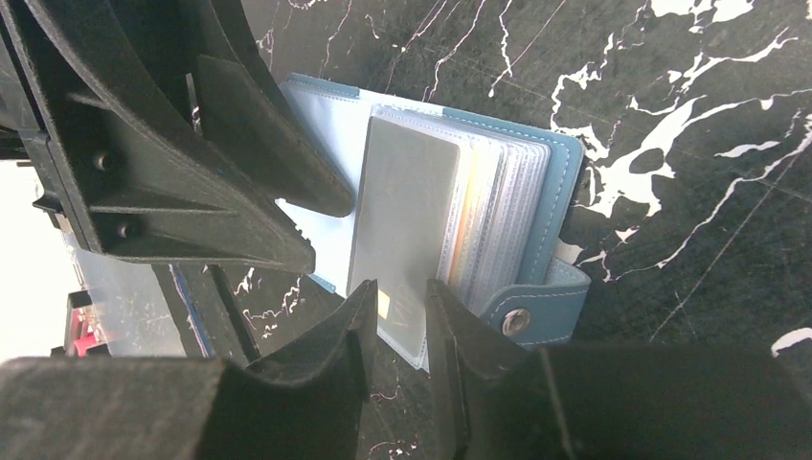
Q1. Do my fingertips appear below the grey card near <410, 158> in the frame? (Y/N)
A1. Y.

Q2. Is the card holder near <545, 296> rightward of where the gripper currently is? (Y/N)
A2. Y.

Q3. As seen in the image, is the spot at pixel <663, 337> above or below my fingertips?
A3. Below.

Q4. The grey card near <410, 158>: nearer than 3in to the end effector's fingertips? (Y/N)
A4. Y.

